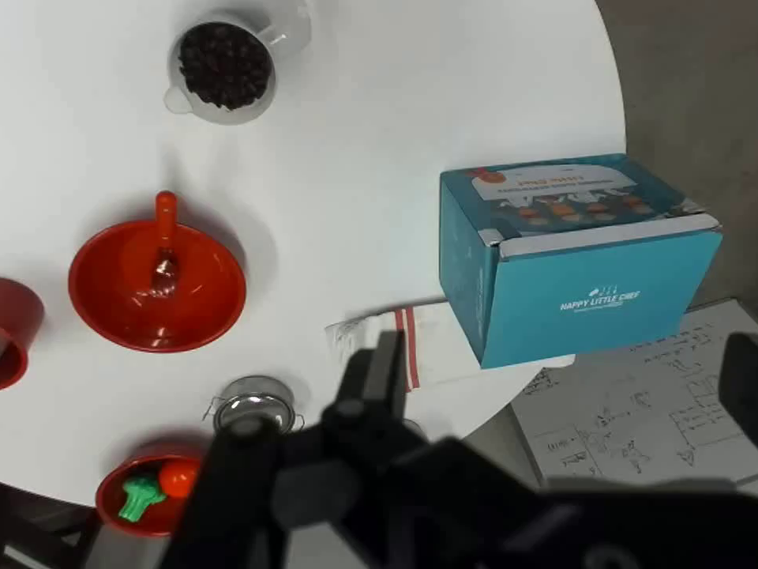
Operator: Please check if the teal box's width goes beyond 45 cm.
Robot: No.
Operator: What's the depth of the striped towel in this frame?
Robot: 78.6 cm.
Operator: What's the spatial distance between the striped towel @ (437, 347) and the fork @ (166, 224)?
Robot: 38.2 cm.
